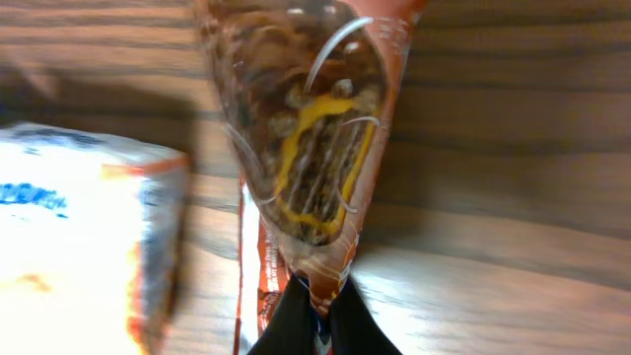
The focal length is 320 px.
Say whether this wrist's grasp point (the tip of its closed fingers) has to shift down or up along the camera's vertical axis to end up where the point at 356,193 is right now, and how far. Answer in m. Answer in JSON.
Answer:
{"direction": "up", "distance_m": 0.030}

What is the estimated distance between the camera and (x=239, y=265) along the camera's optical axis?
109 millimetres

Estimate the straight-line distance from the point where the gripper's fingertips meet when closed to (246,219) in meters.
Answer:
0.030

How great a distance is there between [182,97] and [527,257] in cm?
11.3

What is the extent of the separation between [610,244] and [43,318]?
0.503 feet

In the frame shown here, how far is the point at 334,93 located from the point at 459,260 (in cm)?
6.3

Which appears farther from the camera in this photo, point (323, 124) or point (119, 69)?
point (119, 69)

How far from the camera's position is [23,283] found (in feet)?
0.260

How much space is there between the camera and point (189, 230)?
4.26 inches

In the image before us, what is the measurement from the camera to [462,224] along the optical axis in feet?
0.306

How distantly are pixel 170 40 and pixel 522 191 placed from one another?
0.358 ft

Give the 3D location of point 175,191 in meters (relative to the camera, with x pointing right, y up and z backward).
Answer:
(-0.040, -0.005, -0.094)

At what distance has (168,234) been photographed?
0.093 meters

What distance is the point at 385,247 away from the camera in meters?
0.099

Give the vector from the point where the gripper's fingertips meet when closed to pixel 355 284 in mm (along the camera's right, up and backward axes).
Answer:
(14, 0, -9)

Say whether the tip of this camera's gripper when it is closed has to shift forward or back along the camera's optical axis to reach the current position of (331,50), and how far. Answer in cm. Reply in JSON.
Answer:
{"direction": "back", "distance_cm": 1.8}

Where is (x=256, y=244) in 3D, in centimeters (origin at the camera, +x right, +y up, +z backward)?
(-1.8, -2.2, -10.2)

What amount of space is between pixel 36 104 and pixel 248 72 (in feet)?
0.260

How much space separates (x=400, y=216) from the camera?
0.096 m

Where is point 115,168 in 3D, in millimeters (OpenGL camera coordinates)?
(-49, 2, -79)

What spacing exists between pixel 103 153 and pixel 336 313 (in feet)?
0.227

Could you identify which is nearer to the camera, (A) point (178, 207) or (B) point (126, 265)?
(B) point (126, 265)

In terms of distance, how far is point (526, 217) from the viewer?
0.090 meters

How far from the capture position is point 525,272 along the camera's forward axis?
94 mm

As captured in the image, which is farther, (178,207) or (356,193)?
(178,207)
